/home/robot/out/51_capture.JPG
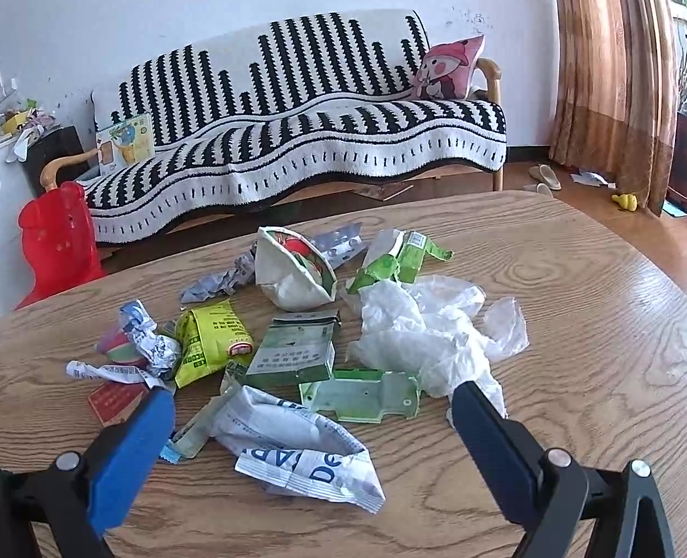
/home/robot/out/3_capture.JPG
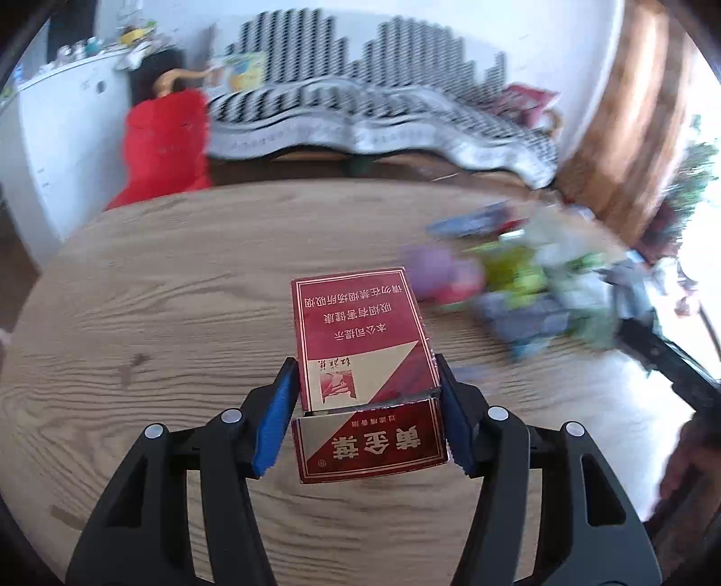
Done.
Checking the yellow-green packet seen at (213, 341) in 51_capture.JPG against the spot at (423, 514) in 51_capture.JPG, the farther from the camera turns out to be the yellow-green packet seen at (213, 341) in 51_capture.JPG.
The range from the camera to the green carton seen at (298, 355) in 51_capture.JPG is 0.230 metres.
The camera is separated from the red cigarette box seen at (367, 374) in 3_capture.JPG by 0.101 metres.
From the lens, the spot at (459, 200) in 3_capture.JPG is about 0.408 metres away.
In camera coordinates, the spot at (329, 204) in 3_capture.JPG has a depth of 0.349 metres.
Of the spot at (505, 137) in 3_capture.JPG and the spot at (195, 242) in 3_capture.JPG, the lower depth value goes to the spot at (195, 242) in 3_capture.JPG.
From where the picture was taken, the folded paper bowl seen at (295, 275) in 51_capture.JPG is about 0.294 metres away.
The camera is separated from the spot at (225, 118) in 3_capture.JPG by 0.703 metres.
